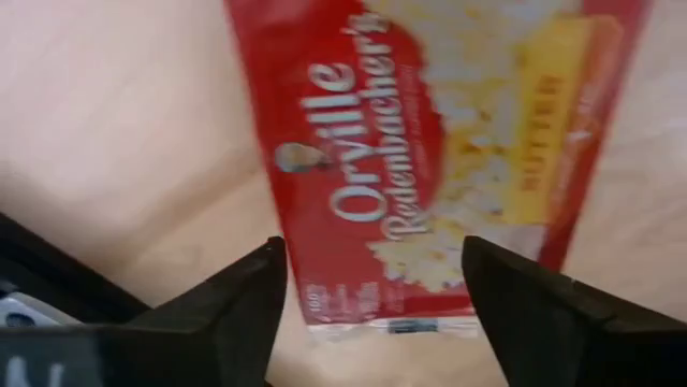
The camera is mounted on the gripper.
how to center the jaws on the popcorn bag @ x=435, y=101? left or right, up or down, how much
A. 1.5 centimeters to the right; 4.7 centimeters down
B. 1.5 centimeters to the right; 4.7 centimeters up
B
